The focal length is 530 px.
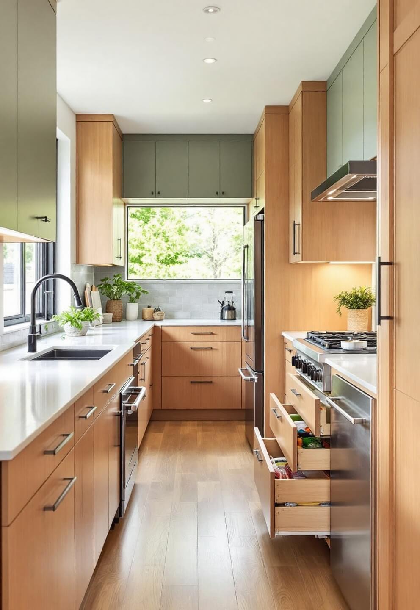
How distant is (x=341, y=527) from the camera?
7.03 feet

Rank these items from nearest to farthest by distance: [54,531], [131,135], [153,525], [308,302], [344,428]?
[54,531] < [344,428] < [153,525] < [308,302] < [131,135]

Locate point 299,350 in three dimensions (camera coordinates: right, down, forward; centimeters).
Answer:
(55, 28, 329)

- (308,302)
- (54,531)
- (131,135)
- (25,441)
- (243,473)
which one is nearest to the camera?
(25,441)

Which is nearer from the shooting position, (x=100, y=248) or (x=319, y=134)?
(x=319, y=134)

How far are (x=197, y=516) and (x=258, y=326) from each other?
1.60 m

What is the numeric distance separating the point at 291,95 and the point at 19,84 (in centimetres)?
243

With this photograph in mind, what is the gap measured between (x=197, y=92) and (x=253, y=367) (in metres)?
2.10

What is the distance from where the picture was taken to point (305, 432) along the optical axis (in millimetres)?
2654

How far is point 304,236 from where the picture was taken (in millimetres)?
3764

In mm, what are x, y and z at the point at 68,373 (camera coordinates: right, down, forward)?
(-563, 272, 2125)

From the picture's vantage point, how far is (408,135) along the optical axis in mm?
1563

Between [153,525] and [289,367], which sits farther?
[289,367]

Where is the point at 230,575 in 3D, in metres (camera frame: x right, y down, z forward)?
(0.09, 1.17, 2.31)

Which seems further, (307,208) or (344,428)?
(307,208)

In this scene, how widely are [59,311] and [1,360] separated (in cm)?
171

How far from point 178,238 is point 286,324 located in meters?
1.88

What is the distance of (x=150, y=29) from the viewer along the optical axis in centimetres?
292

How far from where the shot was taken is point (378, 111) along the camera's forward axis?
1.85 m

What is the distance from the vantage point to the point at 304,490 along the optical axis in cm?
233

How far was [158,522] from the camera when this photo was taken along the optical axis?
2822 mm

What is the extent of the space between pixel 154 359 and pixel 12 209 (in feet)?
9.76

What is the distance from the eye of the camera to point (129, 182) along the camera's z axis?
5027 mm
